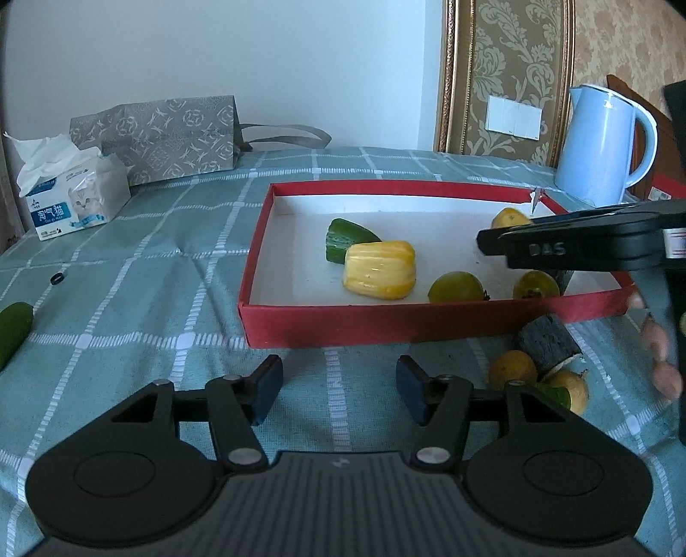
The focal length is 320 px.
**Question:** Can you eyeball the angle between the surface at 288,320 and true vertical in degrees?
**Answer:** Approximately 2°.

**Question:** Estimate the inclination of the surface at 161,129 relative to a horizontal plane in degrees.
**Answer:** Approximately 87°.

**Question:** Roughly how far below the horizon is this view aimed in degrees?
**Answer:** Approximately 36°.

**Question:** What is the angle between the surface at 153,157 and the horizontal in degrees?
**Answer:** Approximately 66°.

